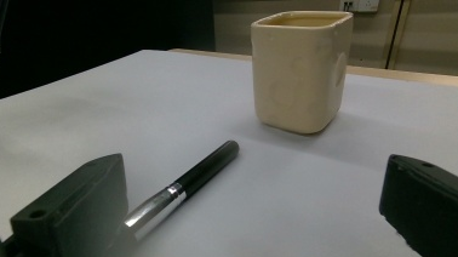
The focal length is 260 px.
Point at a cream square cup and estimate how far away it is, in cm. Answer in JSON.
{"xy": [301, 39], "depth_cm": 22.3}
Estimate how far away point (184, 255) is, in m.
0.176
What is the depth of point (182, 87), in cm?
42.7
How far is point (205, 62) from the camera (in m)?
0.531
